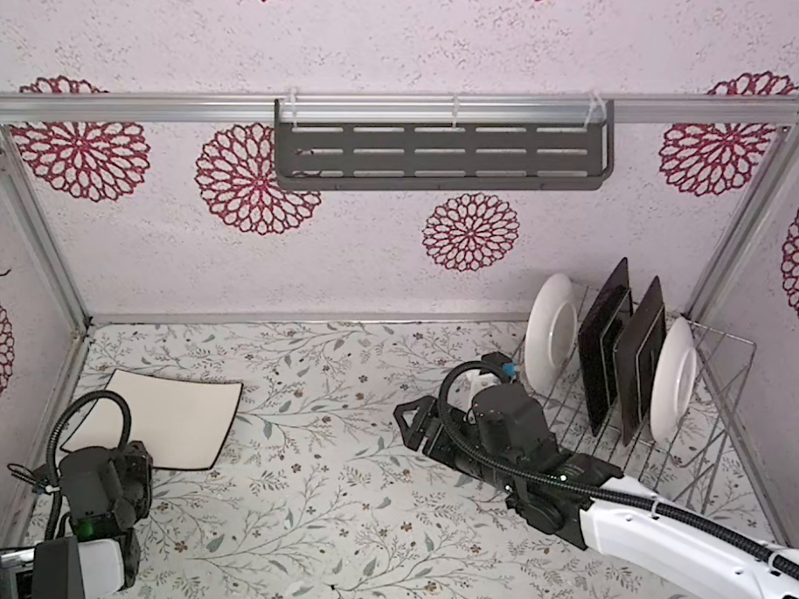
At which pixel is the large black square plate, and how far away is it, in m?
(608, 311), 0.980 m
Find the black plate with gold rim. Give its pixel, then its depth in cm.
(635, 350), 93.2 cm
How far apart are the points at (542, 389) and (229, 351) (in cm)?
56.0
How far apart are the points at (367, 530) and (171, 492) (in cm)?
30.7
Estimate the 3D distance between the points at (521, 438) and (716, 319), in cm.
82.0
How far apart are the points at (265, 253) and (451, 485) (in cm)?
52.5
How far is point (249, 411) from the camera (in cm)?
110.9
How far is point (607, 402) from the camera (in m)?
1.011
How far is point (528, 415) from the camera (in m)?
0.626
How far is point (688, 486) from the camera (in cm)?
94.3
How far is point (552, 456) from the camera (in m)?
0.658
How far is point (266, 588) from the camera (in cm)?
90.7
